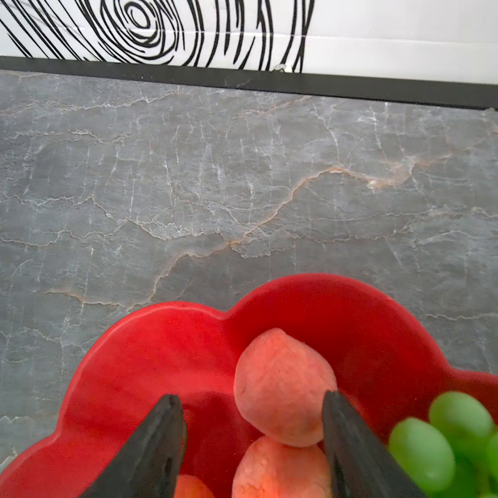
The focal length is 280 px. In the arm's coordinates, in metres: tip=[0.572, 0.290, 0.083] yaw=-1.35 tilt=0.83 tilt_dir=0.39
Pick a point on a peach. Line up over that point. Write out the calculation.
Peach: pixel (285, 377)
Where the gripper would land: (260, 400)
Offset right in the picture ≈ 0.010 m
Offset up in the picture ≈ 0.008 m
Picture right, in the arm's axes = (cos(yaw), sin(yaw)) = (cos(-1.35), sin(-1.35)) = (0.219, -0.976)
Picture up, in the arm's axes = (-sin(yaw), cos(yaw)) = (0.976, 0.219)
Move = offset right × picture right + offset up × picture up = 0.010 × (0.219, -0.976) + 0.008 × (0.976, 0.219) = (0.010, -0.008) m
New position = tip + move = (0.572, 0.290) + (0.010, -0.008) = (0.582, 0.282) m
Length of the move = √(0.010² + (-0.008)²) = 0.013 m
Lined up before the move (within 0.02 m)? 0.013 < 0.02, so yes
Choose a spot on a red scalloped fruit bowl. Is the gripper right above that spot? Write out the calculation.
Red scalloped fruit bowl: pixel (174, 346)
Where the gripper would land: (260, 400)
Offset right in the picture ≈ -0.043 m
Offset up in the picture ≈ 0.019 m
Picture right, in the arm's axes = (cos(yaw), sin(yaw)) = (cos(-1.35), sin(-1.35)) = (0.219, -0.976)
Picture up, in the arm's axes = (-sin(yaw), cos(yaw)) = (0.976, 0.219)
Move = offset right × picture right + offset up × picture up = -0.043 × (0.219, -0.976) + 0.019 × (0.976, 0.219) = (0.009, 0.046) m
New position = tip + move = (0.572, 0.290) + (0.009, 0.046) = (0.581, 0.336) m
Length of the move = √(0.009² + 0.046²) = 0.047 m
Lined up (within 0.02 m)? 0.047 ≥ 0.02, so no
